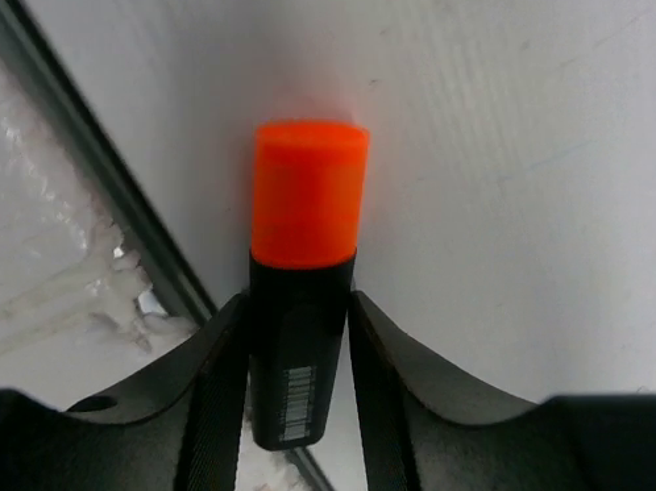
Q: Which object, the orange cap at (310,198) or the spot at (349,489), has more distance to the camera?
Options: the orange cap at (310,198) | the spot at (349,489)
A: the spot at (349,489)
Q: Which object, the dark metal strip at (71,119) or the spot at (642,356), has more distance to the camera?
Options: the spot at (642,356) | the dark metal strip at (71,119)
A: the spot at (642,356)
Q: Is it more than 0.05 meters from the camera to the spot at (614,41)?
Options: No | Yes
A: Yes
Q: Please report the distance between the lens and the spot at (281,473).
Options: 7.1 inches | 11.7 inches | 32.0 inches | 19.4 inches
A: 7.1 inches
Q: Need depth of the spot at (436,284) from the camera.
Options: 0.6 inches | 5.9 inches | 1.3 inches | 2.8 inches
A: 5.9 inches
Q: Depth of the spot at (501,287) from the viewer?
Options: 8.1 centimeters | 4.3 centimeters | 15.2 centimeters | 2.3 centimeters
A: 15.2 centimeters
